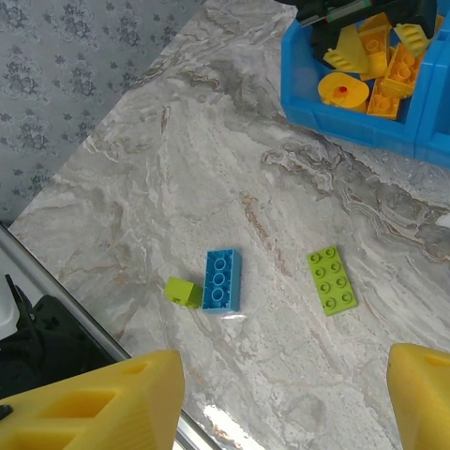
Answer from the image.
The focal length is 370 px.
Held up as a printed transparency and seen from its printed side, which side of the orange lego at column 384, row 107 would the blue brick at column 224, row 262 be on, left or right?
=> Left.
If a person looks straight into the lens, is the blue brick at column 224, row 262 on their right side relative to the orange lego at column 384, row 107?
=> Yes.
